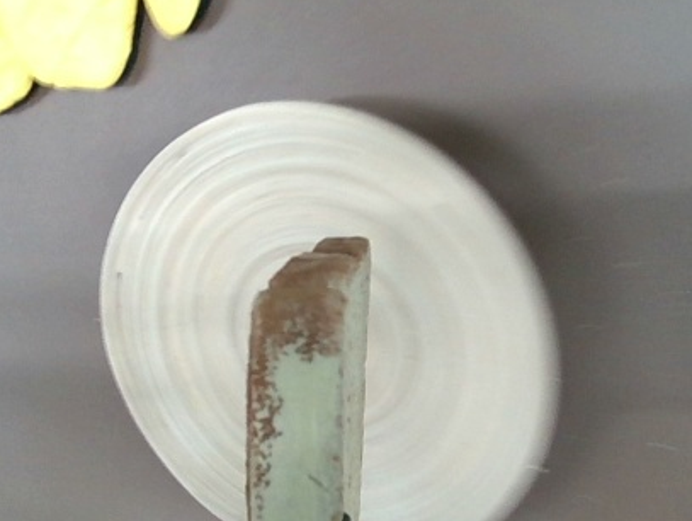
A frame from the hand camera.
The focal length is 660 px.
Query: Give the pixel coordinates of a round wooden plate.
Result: <458, 341>
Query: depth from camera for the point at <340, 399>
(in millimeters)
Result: It's about 114 mm away.
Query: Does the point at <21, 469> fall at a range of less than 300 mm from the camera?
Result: No.
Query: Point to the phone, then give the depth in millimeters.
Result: No phone in view, so I can't say.
